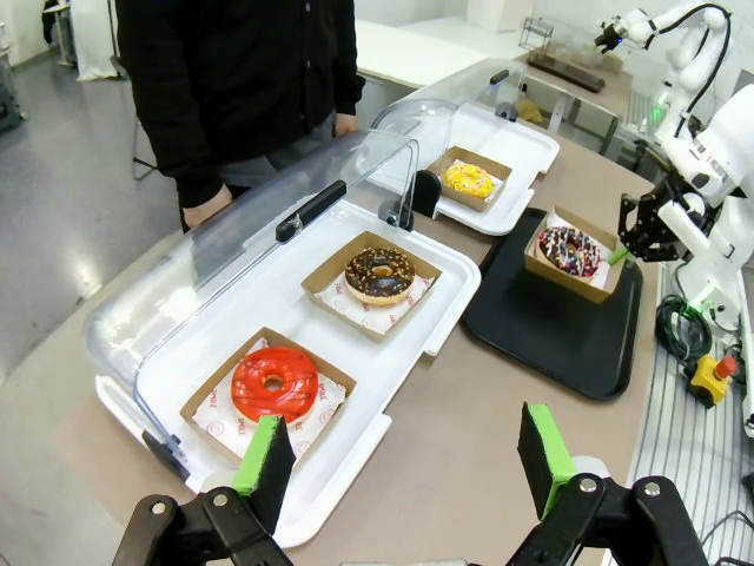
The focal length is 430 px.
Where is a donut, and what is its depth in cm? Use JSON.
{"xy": [286, 368], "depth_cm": 44.3}
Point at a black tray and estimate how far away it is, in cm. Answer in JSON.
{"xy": [577, 341], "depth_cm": 56.2}
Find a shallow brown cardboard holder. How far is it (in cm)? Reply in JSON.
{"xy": [328, 271], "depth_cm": 55.9}
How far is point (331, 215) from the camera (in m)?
0.67
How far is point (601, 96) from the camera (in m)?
1.66
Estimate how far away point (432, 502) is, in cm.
39.9
